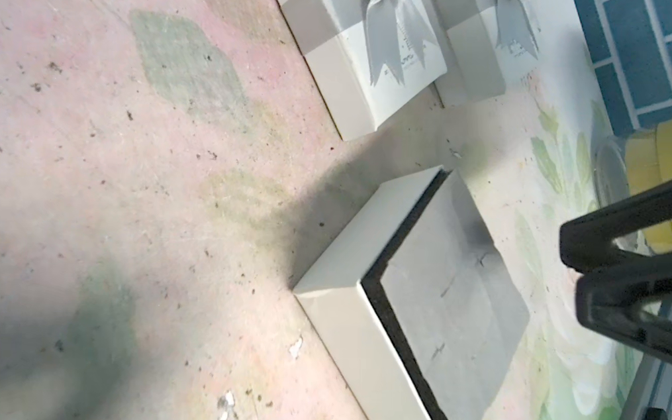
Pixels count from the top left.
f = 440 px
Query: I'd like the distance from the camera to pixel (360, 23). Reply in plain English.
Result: Measured from the camera, pixel (360, 23) is 17.5 centimeters away.
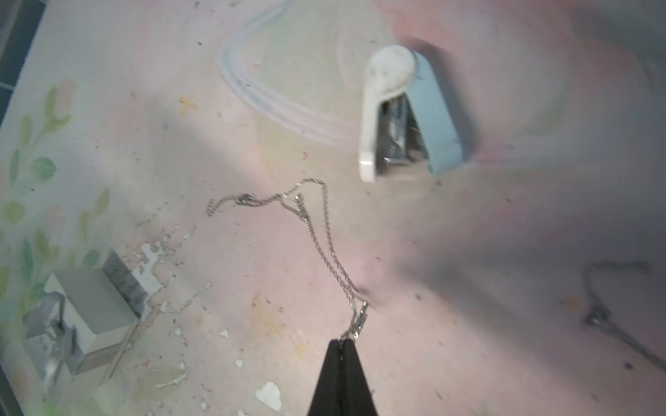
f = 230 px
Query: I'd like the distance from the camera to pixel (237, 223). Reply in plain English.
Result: Measured from the camera, pixel (237, 223) is 18.1 centimeters away.
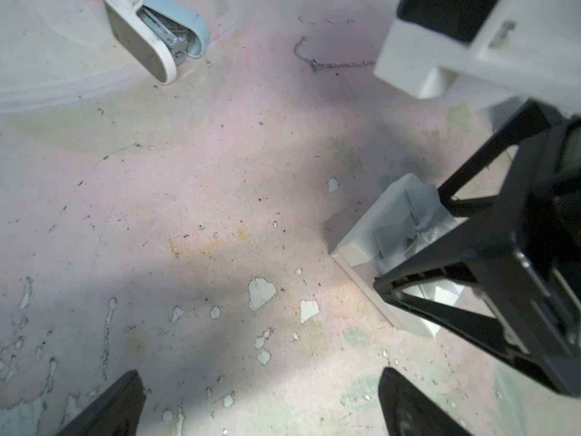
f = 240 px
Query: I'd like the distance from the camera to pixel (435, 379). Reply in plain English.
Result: Measured from the camera, pixel (435, 379) is 18.2 centimeters away.
